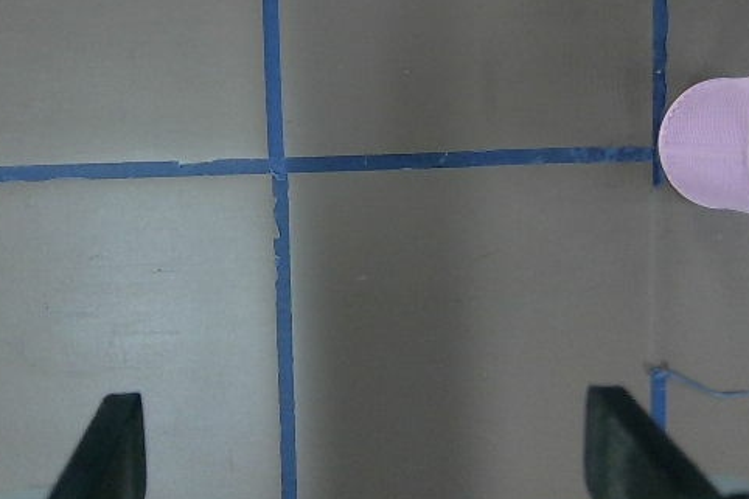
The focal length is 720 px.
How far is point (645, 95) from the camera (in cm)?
45.5
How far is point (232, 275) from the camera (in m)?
0.461
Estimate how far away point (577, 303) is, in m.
0.462
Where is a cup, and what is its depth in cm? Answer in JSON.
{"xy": [735, 153], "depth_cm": 37.4}
